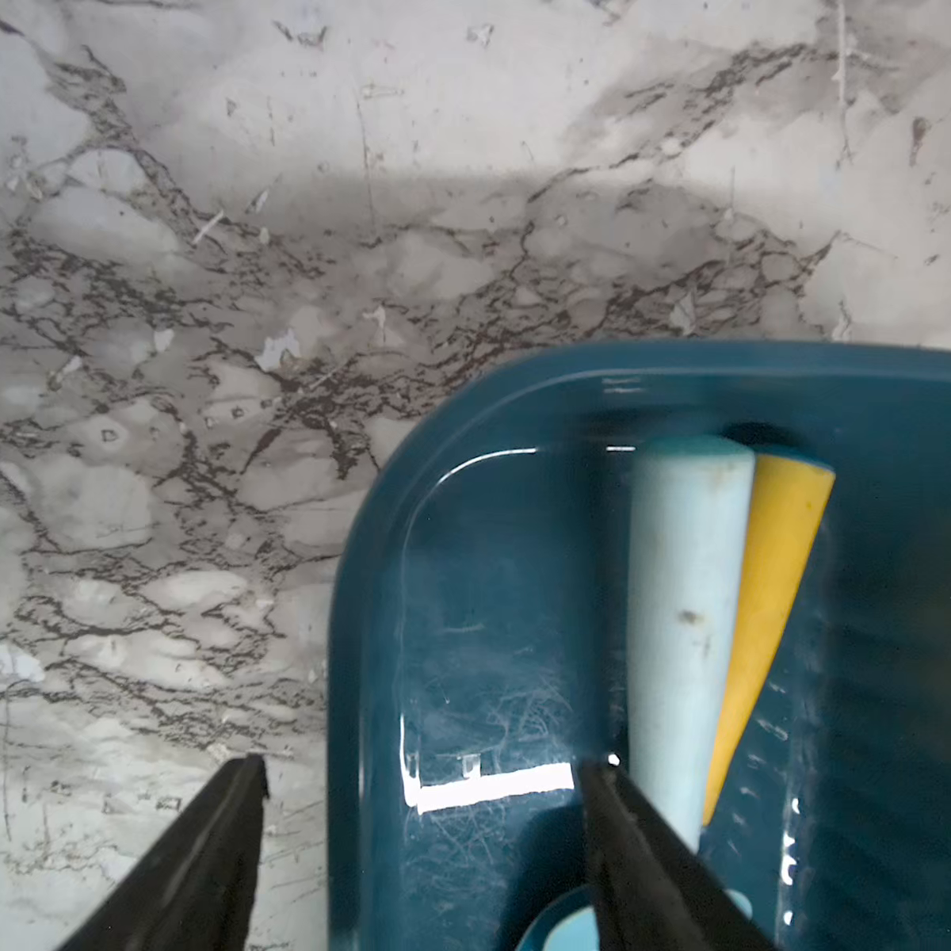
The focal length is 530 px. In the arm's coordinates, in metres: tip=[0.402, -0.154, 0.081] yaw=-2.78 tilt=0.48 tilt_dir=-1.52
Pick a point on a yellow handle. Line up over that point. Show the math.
Yellow handle: pixel (794, 483)
Going straight down, the gripper lands at: (386, 669)
Gap right in the picture ≈ 0.108 m
Gap up in the picture ≈ 0.050 m
Picture right, in the arm's axes = (cos(yaw), sin(yaw)) = (cos(-2.78), sin(-2.78)) = (-0.935, -0.354)
Picture up, in the arm's axes = (-sin(yaw), cos(yaw)) = (0.354, -0.935)
Move = gap right × picture right + gap up × picture up = 0.108 × (-0.935, -0.354) + 0.050 × (0.354, -0.935) = (-0.083, -0.085) m
New position = tip + move = (0.402, -0.154) + (-0.083, -0.085) = (0.319, -0.239) m
Length of the move = √((-0.083)² + (-0.085)²) = 0.119 m
Lined up already (within 0.02 m)? 0.119 ≥ 0.02, so no
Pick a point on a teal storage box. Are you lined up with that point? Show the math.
Teal storage box: pixel (915, 817)
Going straight down, the gripper lands at: (386, 669)
Gap right in the picture ≈ 0.153 m
Gap up in the picture ≈ -0.041 m
Picture right, in the arm's axes = (cos(yaw), sin(yaw)) = (cos(-2.78), sin(-2.78)) = (-0.935, -0.354)
Picture up, in the arm's axes = (-sin(yaw), cos(yaw)) = (0.354, -0.935)
Move = gap right × picture right + gap up × picture up = 0.153 × (-0.935, -0.354) + (-0.041) × (0.354, -0.935) = (-0.158, -0.016) m
New position = tip + move = (0.402, -0.154) + (-0.158, -0.016) = (0.244, -0.170) m
Length of the move = √((-0.158)² + (-0.016)²) = 0.159 m
Lined up (within 0.02 m)? 0.159 ≥ 0.02, so no
